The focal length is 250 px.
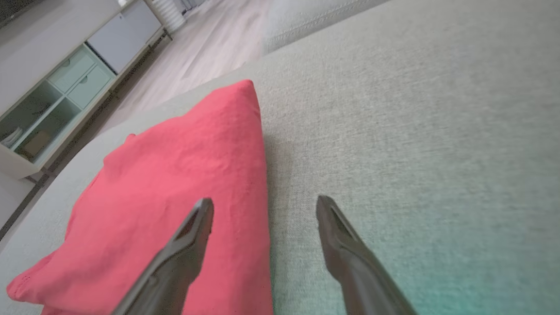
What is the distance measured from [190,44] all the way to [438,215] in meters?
2.54

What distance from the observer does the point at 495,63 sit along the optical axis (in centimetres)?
15.0

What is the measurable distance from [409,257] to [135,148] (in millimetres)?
183

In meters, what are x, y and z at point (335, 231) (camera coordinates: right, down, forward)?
(0.019, 0.025, 0.084)

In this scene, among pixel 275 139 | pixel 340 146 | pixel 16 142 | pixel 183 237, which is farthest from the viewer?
pixel 16 142

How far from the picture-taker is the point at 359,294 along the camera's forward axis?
0.211 feet

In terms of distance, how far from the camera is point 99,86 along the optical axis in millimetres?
1943

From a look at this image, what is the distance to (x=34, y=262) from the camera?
10.04 inches

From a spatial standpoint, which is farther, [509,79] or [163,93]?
[163,93]

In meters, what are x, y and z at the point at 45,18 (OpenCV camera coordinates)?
(-1.886, -1.127, 1.946)

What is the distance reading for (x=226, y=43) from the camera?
70.54 inches

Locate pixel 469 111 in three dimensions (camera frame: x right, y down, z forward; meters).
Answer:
(0.095, -0.023, 0.136)

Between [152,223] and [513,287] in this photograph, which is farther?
[152,223]

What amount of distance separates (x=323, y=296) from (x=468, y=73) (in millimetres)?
145

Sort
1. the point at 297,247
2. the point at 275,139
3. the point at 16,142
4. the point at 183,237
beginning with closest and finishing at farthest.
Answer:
the point at 183,237
the point at 297,247
the point at 275,139
the point at 16,142

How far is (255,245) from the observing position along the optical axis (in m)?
0.12

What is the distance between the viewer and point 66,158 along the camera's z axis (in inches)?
68.71

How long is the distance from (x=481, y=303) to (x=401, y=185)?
55mm

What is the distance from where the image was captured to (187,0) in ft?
11.42

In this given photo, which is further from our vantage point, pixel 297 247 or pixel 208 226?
pixel 297 247

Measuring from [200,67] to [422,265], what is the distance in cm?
182.6

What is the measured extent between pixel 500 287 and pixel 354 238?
0.06 metres

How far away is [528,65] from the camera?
0.14 m
